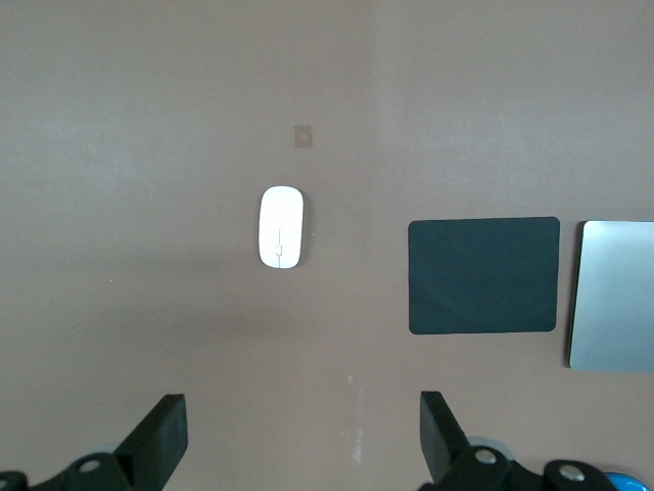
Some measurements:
(1) How far are the gripper fingertips from the black mousepad at column 485, row 274?
Solution: 44.9 centimetres
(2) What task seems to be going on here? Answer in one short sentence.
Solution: The robot seems to be getting ready to move the computer mouse, perhaps onto the mousepad.
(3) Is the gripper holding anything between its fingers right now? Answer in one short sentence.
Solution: No, there is nothing between the gripper's fingers.
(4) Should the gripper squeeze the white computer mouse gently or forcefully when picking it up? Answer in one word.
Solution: Gently
